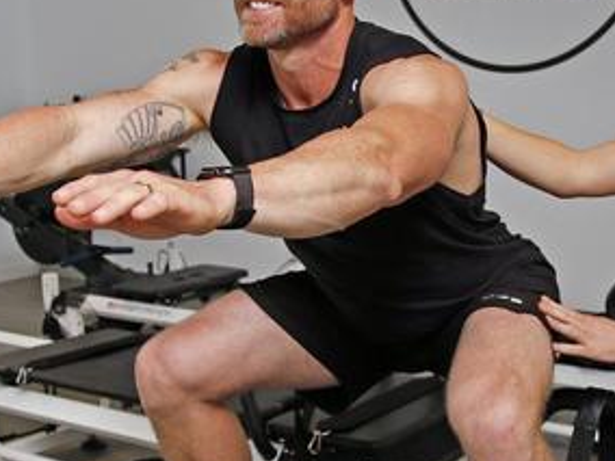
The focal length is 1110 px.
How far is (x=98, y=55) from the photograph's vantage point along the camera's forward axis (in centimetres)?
679

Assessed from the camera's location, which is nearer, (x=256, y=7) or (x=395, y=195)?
(x=395, y=195)

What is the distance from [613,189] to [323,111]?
2.07 ft

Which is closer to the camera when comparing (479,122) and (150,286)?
(479,122)

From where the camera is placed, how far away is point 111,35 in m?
6.74

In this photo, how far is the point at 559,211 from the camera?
543 centimetres

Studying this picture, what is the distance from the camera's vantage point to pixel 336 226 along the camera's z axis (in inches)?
50.6

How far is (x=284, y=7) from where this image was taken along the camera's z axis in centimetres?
169

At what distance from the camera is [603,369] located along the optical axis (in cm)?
357

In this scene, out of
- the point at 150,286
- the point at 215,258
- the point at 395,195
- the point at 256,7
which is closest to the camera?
the point at 395,195

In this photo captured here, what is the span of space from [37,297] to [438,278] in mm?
4983

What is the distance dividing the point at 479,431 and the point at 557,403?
1.89 ft

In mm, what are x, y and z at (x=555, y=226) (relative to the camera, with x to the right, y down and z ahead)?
(1205, -21, 5449)

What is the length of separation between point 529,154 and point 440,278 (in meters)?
0.40

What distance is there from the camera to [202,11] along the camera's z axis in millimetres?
6388

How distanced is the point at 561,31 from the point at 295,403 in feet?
10.4

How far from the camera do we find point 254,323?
1957 mm

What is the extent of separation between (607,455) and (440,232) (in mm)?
652

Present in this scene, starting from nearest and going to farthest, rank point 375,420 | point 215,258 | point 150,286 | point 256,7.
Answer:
point 256,7 → point 375,420 → point 150,286 → point 215,258

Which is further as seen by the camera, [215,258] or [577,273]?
[215,258]

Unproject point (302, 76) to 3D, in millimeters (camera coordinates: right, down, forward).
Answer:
(-9, -247, 1781)

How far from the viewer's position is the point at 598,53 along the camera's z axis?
17.1 feet

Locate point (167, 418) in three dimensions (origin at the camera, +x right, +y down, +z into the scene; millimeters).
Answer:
(-245, 330, 1935)
